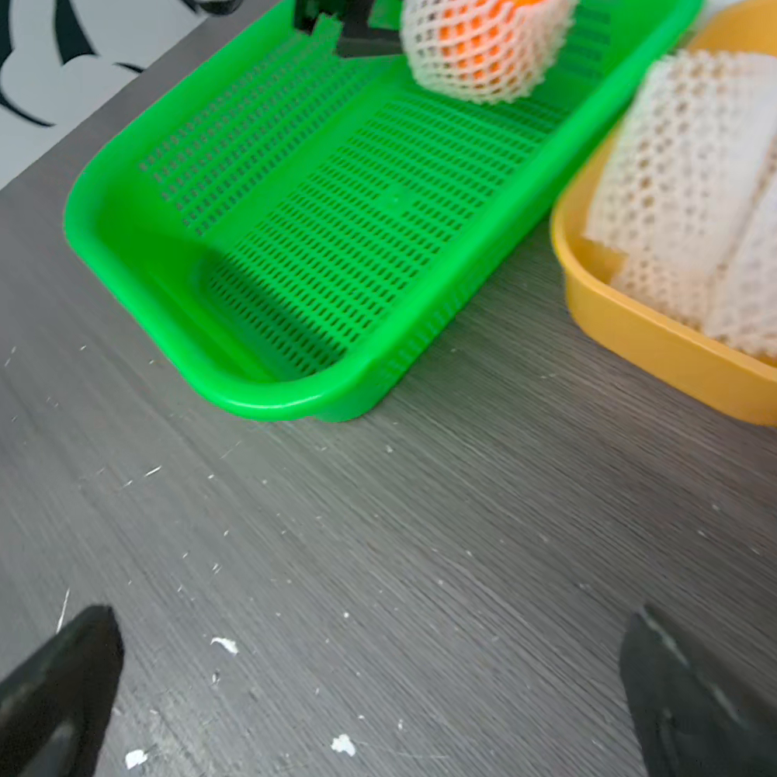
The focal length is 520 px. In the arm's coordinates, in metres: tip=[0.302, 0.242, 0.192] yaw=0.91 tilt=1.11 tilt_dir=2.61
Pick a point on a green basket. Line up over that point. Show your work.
Green basket: at (305, 206)
Spot straight below the gripper: (479, 695)
Gap right in the picture ≈ -0.106 m
Gap up in the picture ≈ 0.307 m
Picture right, in the arm's axes = (cos(yaw), sin(yaw)) = (cos(0.91), sin(0.91)) = (0.614, 0.790)
Picture up, in the arm's axes = (-sin(yaw), cos(yaw)) = (-0.790, 0.614)
Move = gap right × picture right + gap up × picture up = -0.106 × (0.614, 0.790) + 0.307 × (-0.790, 0.614) = (-0.308, 0.105) m
Target = tip + move = (0.302, 0.242) + (-0.308, 0.105) = (-0.006, 0.347) m
Length of the move = √((-0.308)² + 0.105²) = 0.325 m
Lined up before the move (within 0.02 m)? 0.325 ≥ 0.02, so no
